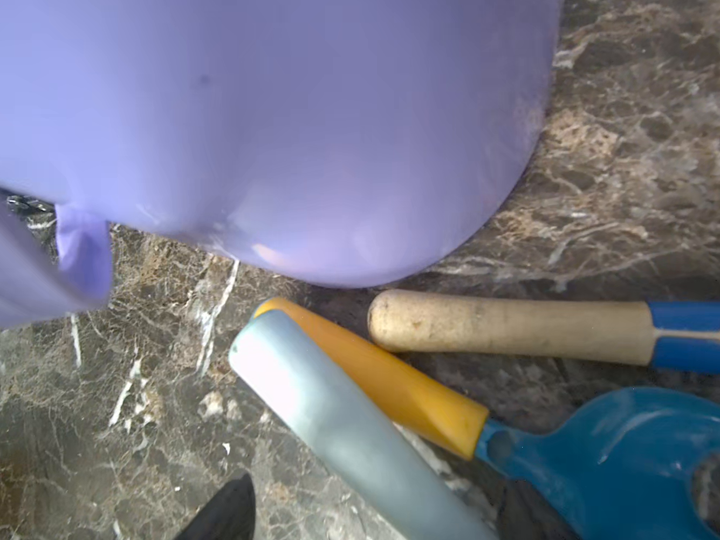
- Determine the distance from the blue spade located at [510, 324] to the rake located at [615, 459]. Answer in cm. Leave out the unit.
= 4.6
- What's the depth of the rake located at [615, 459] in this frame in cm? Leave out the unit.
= 10.2
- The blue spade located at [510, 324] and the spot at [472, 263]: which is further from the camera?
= spot at [472, 263]
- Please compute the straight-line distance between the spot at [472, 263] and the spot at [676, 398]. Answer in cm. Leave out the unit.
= 7.5
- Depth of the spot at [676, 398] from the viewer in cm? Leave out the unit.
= 10.1
